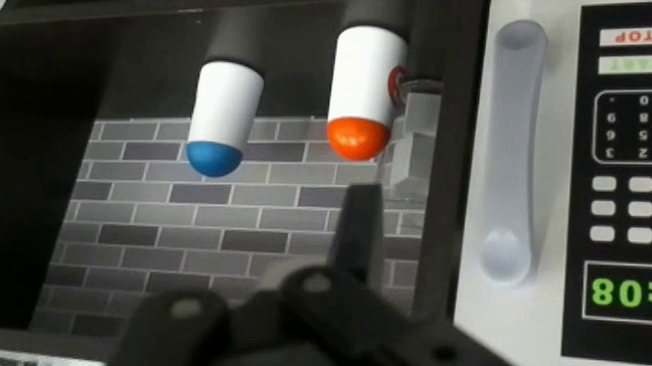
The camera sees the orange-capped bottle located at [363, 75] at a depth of 32.6cm.
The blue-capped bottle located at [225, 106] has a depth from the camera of 39.3cm.
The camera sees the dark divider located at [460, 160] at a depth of 27.0cm.
